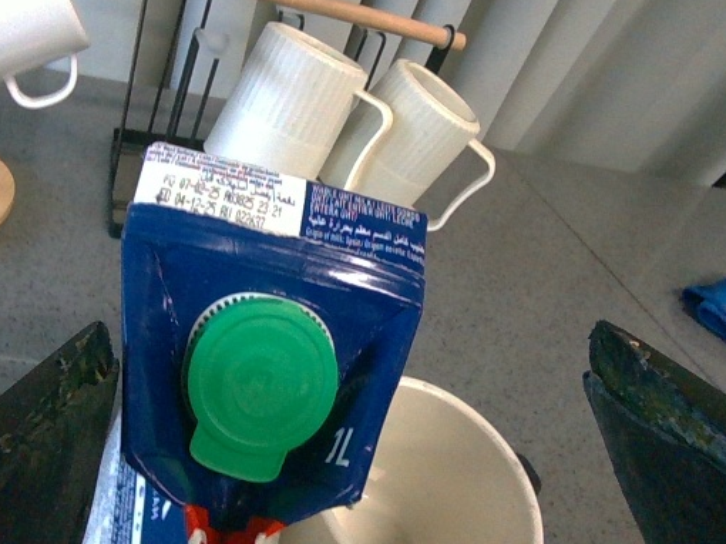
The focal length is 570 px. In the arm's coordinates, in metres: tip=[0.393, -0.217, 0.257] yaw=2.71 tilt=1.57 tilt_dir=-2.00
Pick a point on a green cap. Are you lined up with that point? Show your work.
Green cap: pixel (264, 365)
Spot straight below the gripper: (339, 330)
Offset right in the picture ~ -0.013 m
Offset up in the picture ~ -0.014 m
Picture right, in the arm's axes = (cos(yaw), sin(yaw)) = (cos(2.71), sin(2.71)) = (-0.908, 0.418)
Picture up, in the arm's axes = (-sin(yaw), cos(yaw)) = (-0.418, -0.908)
Move = offset right * picture right + offset up * picture up = -0.013 * (-0.908, 0.418) + (-0.014) * (-0.418, -0.908) = (0.018, 0.007) m
New position = tip + move = (0.393, -0.217) + (0.018, 0.007) = (0.411, -0.210) m
Length of the move = sqrt(0.018**2 + 0.007**2) = 0.019 m
Lined up (within 0.02 m)? 0.019 < 0.02, so yes
